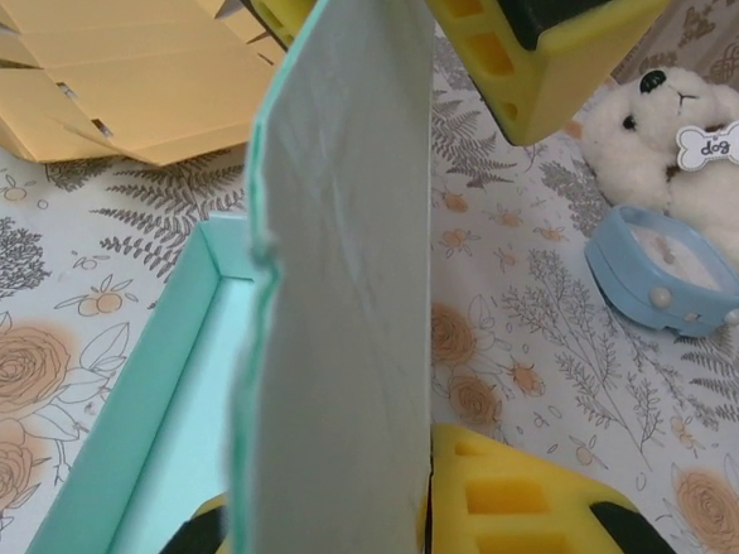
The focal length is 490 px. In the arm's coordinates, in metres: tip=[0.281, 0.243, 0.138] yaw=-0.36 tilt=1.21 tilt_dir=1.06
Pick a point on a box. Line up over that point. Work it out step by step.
Box: at (150, 389)
Spot straight below the gripper: below the picture
Error right in the picture ≈ -0.064 m
Error up in the picture ≈ 0.055 m
Picture right, in the arm's axes = (cos(yaw), sin(yaw)) = (cos(-0.36), sin(-0.36)) = (0.936, -0.352)
Picture up, in the arm's axes = (-sin(yaw), cos(yaw)) = (0.352, 0.936)
Move = error right * picture right + error up * picture up = -0.064 * (0.936, -0.352) + 0.055 * (0.352, 0.936) = (-0.041, 0.074) m
Target = tip + move = (0.281, 0.243) + (-0.041, 0.074) = (0.240, 0.317) m
Length of the move = sqrt((-0.041)^2 + 0.074^2) = 0.085 m
Lined up before the move (within 0.02 m)? 0.085 >= 0.02, so no
